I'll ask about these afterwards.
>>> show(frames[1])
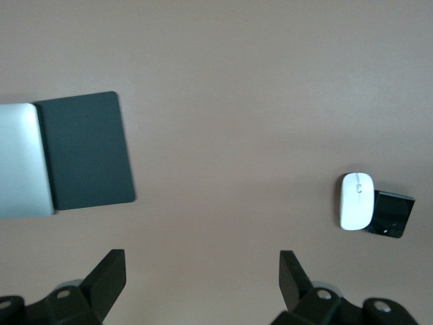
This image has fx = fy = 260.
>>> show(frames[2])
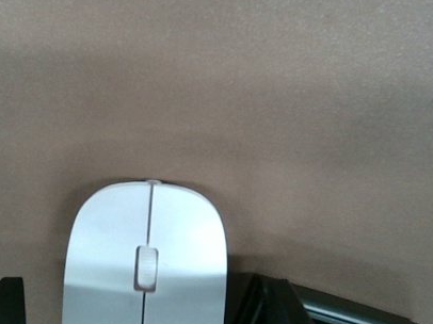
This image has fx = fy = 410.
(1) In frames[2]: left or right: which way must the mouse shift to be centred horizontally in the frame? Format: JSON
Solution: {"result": "right"}
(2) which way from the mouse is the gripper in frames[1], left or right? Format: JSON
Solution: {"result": "left"}
